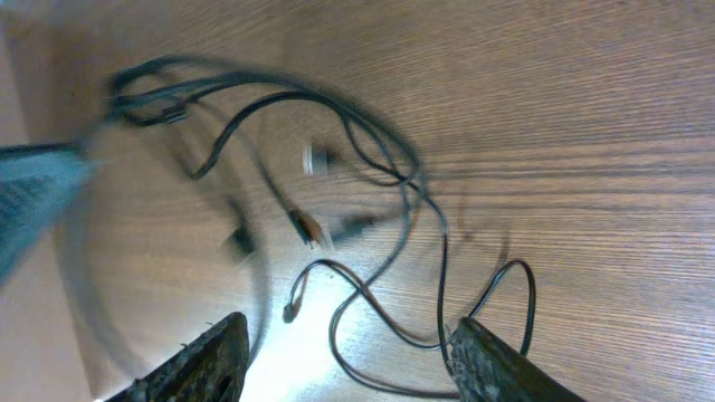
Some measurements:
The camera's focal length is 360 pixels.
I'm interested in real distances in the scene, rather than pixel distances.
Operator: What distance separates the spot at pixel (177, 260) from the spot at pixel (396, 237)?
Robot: 33.2 cm
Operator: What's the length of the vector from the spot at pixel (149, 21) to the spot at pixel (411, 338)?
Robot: 44.9 cm
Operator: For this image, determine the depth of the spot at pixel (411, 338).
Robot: 28.9 cm
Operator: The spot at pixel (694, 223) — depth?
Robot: 18.2 cm
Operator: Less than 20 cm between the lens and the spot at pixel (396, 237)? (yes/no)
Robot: no
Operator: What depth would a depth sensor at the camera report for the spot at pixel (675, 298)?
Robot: 19.1 cm
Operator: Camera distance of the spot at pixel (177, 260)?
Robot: 47.4 cm
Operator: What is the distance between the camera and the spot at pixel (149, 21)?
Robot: 42.0 cm
